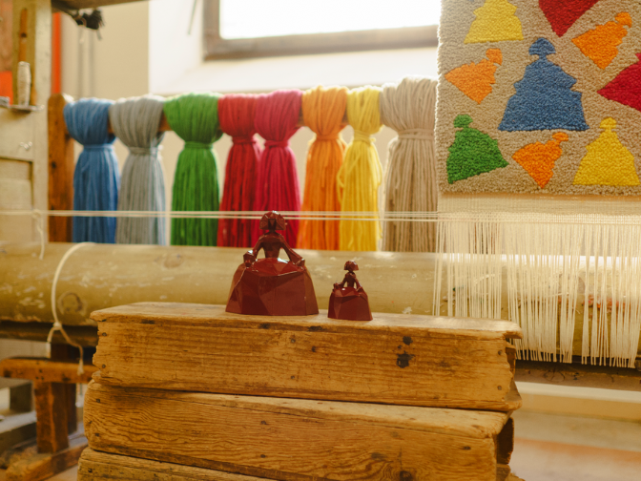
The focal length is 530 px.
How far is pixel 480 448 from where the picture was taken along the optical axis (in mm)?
610

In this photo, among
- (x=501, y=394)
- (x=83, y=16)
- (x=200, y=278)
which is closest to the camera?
(x=501, y=394)

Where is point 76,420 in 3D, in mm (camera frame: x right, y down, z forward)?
(-619, 456, 1353)

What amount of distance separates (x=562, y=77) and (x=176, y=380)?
758mm

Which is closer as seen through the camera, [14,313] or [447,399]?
[447,399]

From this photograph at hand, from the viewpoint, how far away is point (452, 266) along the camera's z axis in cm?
89

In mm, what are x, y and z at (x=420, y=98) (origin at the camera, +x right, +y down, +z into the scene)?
(199, -283, 1054)

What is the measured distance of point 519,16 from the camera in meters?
0.87

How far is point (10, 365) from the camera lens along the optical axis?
3.98 feet

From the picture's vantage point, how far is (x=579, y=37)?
2.78 ft

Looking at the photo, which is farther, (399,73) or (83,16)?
(399,73)

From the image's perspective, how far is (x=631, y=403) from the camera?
4.92 ft

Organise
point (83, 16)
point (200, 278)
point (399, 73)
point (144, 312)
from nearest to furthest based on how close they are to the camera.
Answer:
point (144, 312) → point (200, 278) → point (83, 16) → point (399, 73)

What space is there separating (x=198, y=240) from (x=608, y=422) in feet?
4.03

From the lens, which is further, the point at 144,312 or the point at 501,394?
the point at 144,312

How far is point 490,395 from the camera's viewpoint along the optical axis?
2.16 ft

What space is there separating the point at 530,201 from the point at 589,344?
24cm

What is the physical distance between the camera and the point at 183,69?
202 centimetres

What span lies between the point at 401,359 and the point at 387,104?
0.59 metres

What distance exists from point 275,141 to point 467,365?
0.70 meters

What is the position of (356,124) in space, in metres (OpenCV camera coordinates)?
(0.08, -0.24, 1.12)

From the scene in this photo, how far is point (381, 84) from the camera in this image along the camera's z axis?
1697 millimetres

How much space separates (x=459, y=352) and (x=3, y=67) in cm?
184
